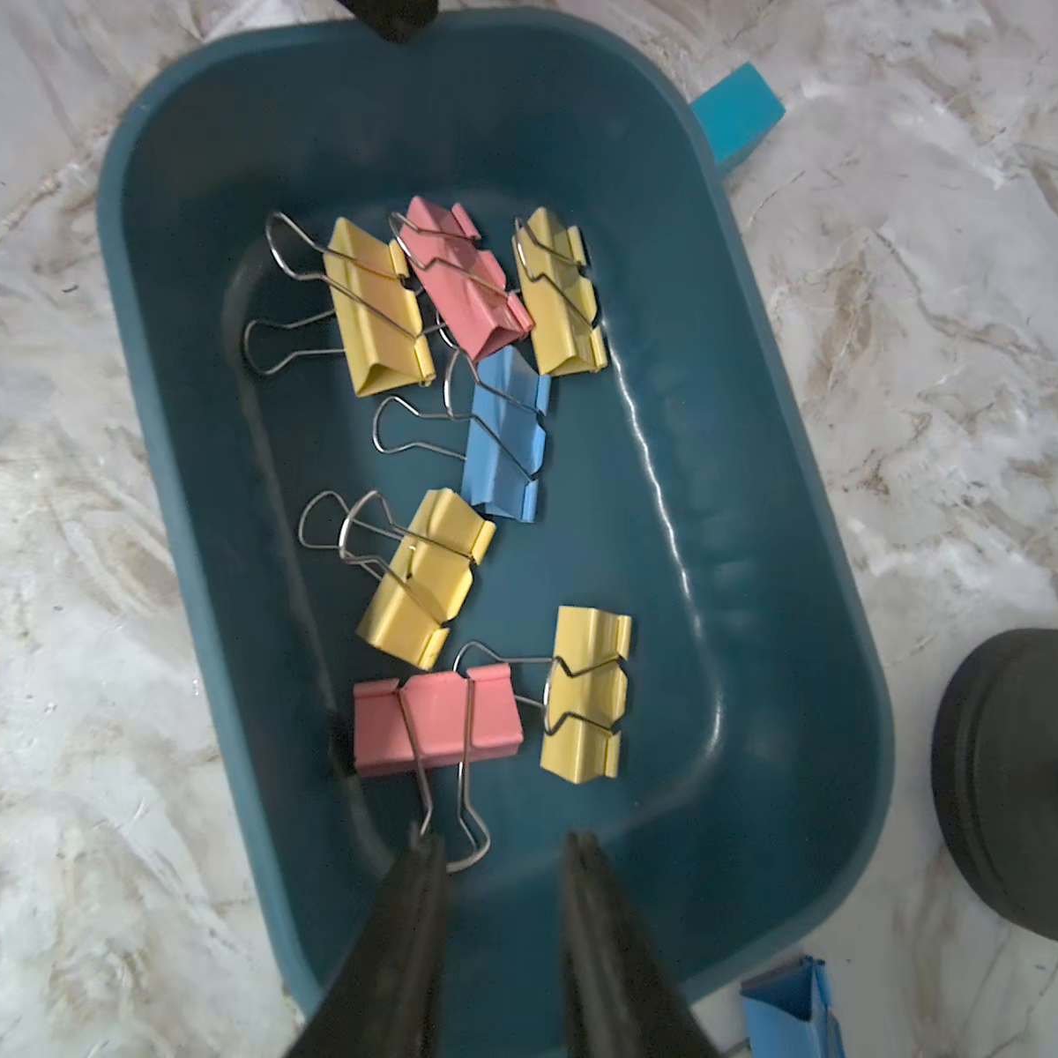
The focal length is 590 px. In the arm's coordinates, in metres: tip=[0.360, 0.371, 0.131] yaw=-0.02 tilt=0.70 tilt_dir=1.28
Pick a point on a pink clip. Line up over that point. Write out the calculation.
Pink clip: pixel (442, 723)
Where the gripper would land: (443, 766)
Error right in the picture ≈ -0.001 m
Error up in the picture ≈ 0.012 m
Picture right, in the arm's axes = (cos(yaw), sin(yaw)) = (cos(-0.02), sin(-0.02)) = (1.000, -0.020)
Picture up, in the arm's axes = (-sin(yaw), cos(yaw)) = (0.020, 1.000)
Move = error right · picture right + error up · picture up = -0.001 · (1.000, -0.020) + 0.012 · (0.020, 1.000) = (-0.001, 0.012) m
Goal = tip + move = (0.360, 0.371) + (-0.001, 0.012) = (0.359, 0.383) m
Length of the move = √((-0.001)² + 0.012²) = 0.012 m
Lined up to begin with (within 0.02 m)? 0.012 < 0.02, so yes
